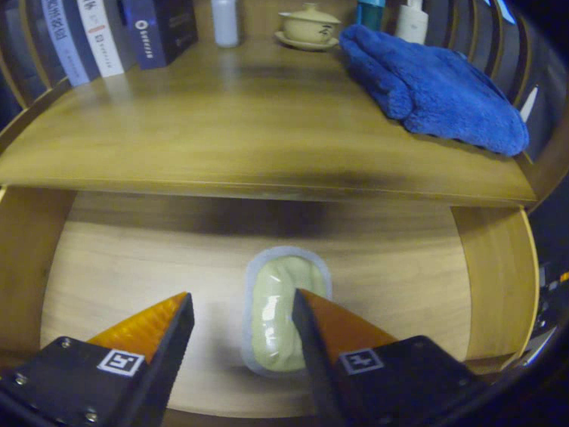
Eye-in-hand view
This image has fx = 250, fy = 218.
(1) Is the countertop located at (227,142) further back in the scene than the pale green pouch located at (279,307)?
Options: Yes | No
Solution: No
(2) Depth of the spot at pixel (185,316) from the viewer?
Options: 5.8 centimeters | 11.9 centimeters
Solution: 11.9 centimeters
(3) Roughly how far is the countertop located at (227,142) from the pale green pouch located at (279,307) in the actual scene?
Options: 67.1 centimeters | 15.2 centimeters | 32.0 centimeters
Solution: 15.2 centimeters
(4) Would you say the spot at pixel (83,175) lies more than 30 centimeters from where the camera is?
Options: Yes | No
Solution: No
